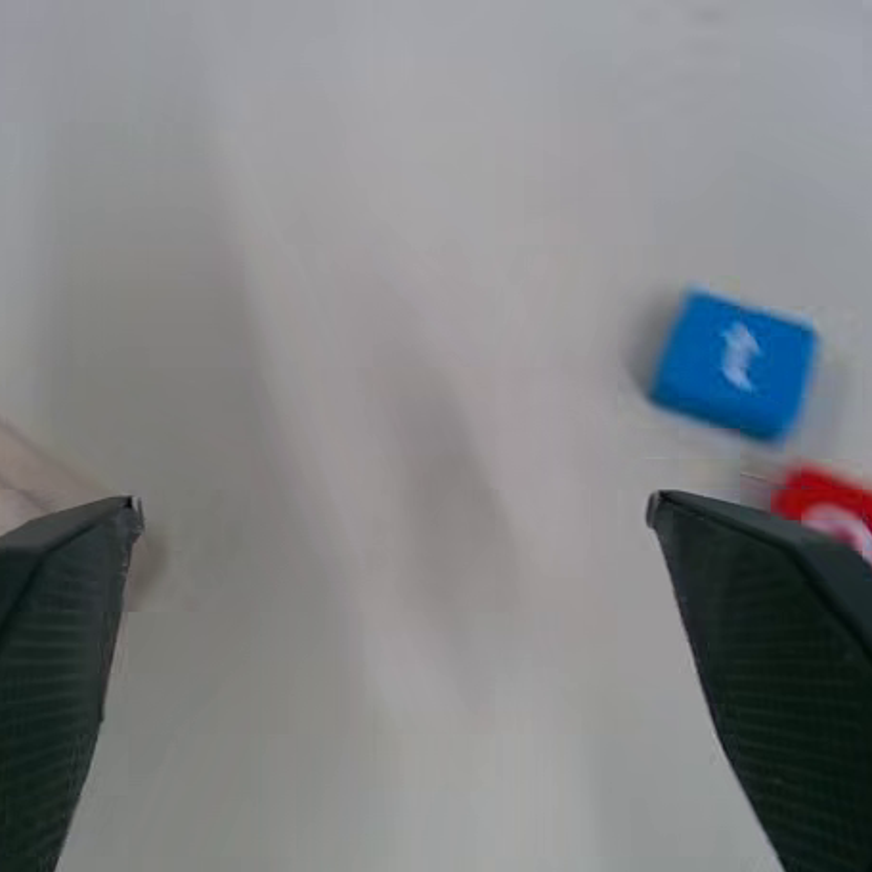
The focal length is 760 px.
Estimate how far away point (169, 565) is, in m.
0.171
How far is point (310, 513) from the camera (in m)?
0.175
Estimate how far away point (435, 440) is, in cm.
18.2
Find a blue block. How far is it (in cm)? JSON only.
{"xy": [737, 362], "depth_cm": 17.8}
